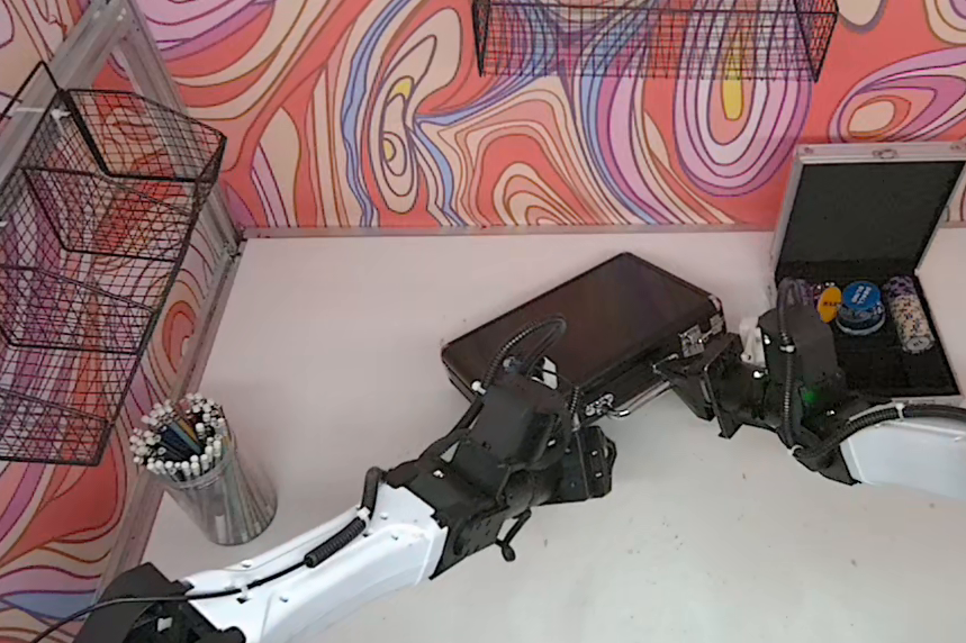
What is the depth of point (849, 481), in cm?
71.9
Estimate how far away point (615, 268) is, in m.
1.128
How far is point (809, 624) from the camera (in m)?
0.860
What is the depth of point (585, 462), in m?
0.764
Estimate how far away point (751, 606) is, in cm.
88.0
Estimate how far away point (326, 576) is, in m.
0.509
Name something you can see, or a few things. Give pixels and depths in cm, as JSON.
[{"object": "silver aluminium poker case", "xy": [863, 223], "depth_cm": 105.4}]
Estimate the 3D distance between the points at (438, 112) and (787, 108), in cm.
47.1
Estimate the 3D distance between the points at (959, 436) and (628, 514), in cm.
42.7
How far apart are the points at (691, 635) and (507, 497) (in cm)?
31.3
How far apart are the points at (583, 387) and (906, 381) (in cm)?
41.5
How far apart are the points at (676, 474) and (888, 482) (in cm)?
33.3
